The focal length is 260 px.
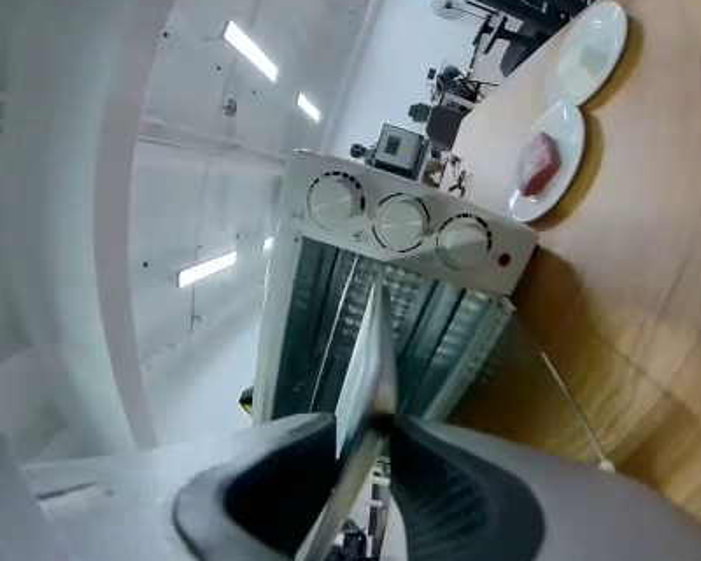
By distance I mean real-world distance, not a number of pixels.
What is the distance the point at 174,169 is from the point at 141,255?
1.066m

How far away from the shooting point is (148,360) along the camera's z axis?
9.765 feet

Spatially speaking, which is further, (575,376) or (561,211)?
(561,211)

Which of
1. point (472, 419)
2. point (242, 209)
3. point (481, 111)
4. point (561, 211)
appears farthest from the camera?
point (242, 209)

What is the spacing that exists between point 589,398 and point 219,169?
4.275 metres

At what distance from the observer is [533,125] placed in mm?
317

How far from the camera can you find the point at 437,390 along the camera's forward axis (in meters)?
0.329

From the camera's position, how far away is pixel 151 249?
108.32 inches

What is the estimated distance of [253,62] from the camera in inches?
96.56

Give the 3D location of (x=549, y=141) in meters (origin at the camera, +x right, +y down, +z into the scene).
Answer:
(0.232, -0.167, 0.246)

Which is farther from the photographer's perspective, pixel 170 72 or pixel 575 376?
pixel 170 72

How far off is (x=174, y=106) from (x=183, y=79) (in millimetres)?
312

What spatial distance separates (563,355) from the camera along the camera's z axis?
0.579ft

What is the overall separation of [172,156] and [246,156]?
148.7 cm

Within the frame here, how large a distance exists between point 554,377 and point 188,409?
11.826ft

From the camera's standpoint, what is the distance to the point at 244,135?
3699mm

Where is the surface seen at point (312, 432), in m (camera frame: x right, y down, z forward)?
(-0.013, 0.051, 0.082)

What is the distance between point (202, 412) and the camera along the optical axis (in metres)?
2.738

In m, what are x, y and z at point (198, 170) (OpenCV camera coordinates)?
(-1.990, -1.437, 3.104)

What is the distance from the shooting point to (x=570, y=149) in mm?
213

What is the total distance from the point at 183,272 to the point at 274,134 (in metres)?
3.076

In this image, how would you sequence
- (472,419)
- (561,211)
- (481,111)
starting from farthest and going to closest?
1. (481,111)
2. (472,419)
3. (561,211)

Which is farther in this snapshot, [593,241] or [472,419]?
[472,419]
